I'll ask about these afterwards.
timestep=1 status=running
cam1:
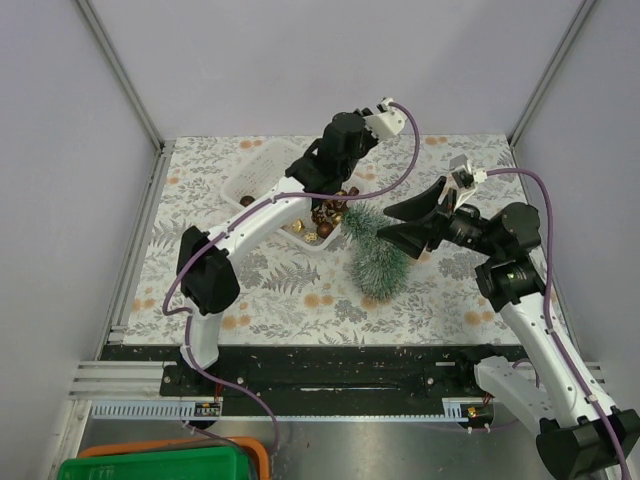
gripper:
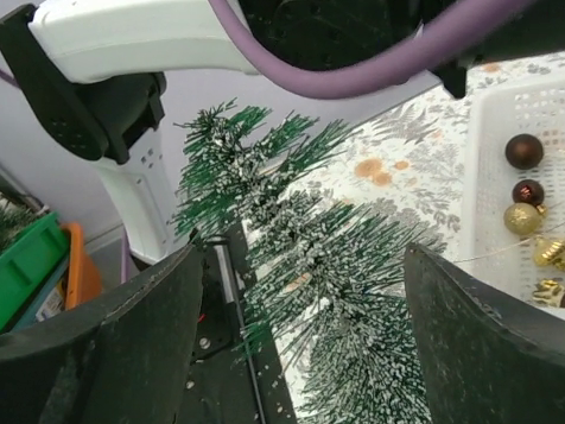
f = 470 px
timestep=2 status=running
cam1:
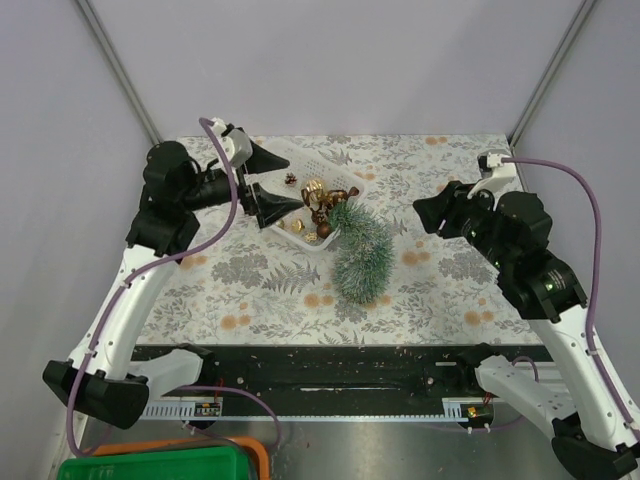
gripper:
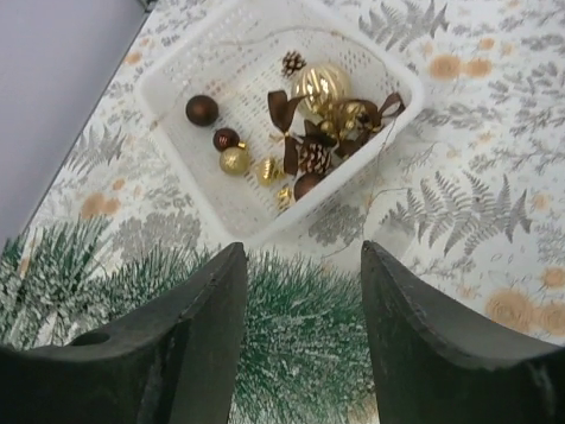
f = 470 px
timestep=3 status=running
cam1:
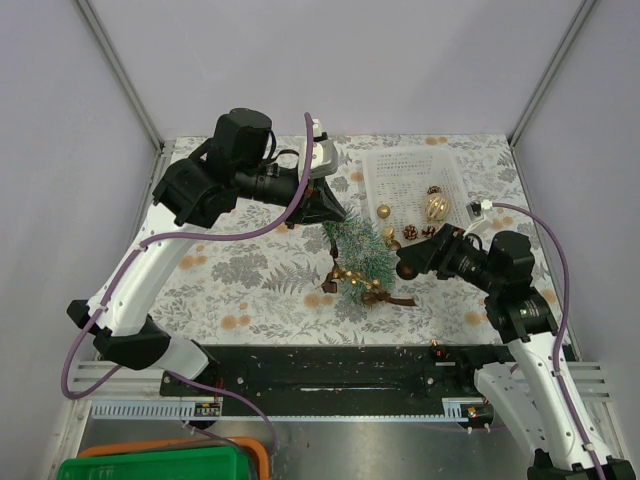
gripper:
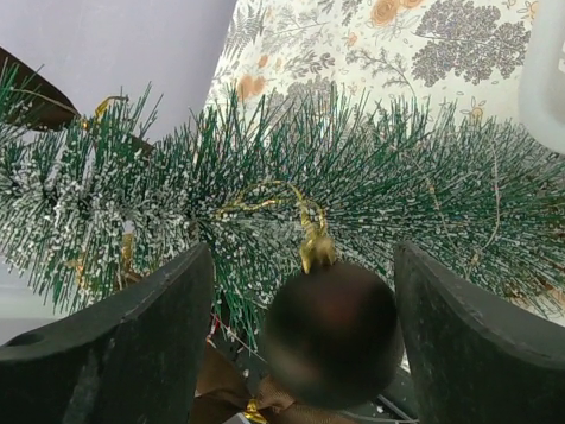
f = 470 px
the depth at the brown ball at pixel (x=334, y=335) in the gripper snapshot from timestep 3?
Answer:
13.0 centimeters
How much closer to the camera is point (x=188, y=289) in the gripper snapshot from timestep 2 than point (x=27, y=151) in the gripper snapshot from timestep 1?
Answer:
68.6 centimeters
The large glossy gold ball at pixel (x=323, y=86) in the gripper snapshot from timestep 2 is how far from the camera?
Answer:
54.9 centimeters
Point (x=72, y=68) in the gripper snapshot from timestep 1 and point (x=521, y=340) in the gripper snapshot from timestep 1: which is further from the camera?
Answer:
point (x=72, y=68) in the gripper snapshot from timestep 1
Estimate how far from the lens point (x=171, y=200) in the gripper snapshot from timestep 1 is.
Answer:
50.5 centimeters
